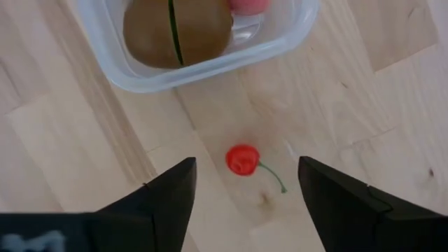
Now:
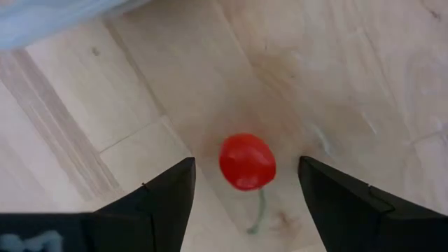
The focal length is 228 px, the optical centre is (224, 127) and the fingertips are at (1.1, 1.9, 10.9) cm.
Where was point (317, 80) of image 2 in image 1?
[287, 114]
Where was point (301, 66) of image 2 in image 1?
[278, 106]
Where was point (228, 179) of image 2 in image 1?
[231, 169]
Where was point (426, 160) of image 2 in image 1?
[346, 161]
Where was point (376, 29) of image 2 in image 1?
[317, 89]
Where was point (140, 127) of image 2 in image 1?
[179, 137]
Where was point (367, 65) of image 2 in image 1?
[313, 107]
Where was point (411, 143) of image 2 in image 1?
[337, 152]
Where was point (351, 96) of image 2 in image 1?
[305, 123]
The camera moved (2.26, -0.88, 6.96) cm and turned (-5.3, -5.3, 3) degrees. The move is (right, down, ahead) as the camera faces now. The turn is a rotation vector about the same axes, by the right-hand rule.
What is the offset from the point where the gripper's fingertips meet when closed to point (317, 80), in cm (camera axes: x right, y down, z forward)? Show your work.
Match in image 1: (287, 114)
Lens distortion: small
Without the rotation = (287, 114) rotated by (5.3, 5.3, -3) degrees = (310, 88)
Parallax in y = 88 - 80 = 8 px, too small to triangulate
Depth by eye ≈ 9.7 cm
Right of the camera = (x - centre x) × depth / focal length = (317 - 224) × 9.7 / 228 = 4.0 cm
Down from the camera = (y - centre y) × depth / focal length = (80 - 127) × 9.7 / 228 = -2.0 cm
Offset = (right, down, depth) - fingertips = (4.0, -2.0, 9.7) - (1.1, 1.9, 10.9) = (2.9, -3.9, -1.2) cm
Between the fingers? no
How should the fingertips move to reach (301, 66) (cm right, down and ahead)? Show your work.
Match in image 1: (278, 106)
Lens distortion: small
Without the rotation = (278, 106) rotated by (5.3, 5.3, -3) degrees = (300, 80)
Parallax in y = 80 - 66 = 14 px
Pixels from centre = 80 - 127 = -47 px
Depth = (focal length × move down - pixels from centre × move ahead) / parallax = (228 × (-0.88) - (-47) × 6.96) / 14 = (-200.64 - (-327.12)) / 14 = 126.48 / 14 = 9.0 cm
Right of the camera = (x - centre x) × depth / focal length = (301 - 224) × 9.0 / 228 = 3.0 cm
Down from the camera = (y - centre y) × depth / focal length = (66 - 127) × 9.0 / 228 = -2.4 cm
Offset = (right, down, depth) - fingertips = (3.0, -2.4, 9.0) - (1.1, 1.9, 10.9) = (1.9, -4.3, -1.9) cm
Between the fingers? no
